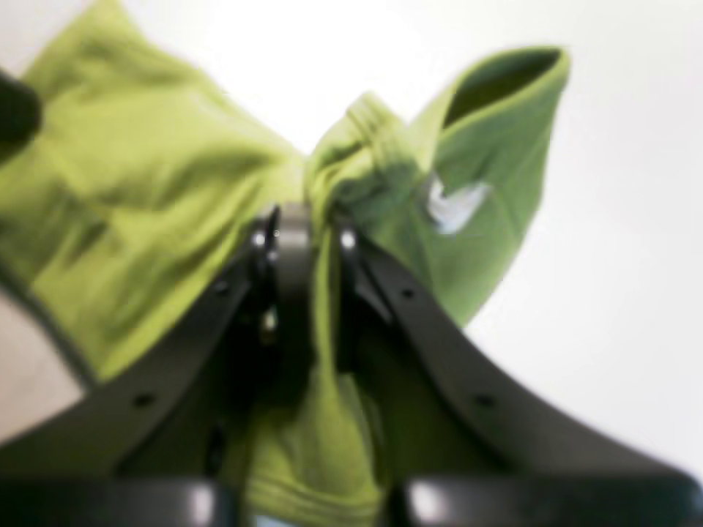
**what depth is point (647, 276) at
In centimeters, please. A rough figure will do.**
25 centimeters.

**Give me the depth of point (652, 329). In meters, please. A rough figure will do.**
0.24 meters.

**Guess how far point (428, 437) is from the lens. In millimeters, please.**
65 millimeters.

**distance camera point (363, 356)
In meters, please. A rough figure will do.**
0.10 meters.

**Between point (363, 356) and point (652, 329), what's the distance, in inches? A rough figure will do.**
9 inches.

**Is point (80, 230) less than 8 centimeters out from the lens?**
No.

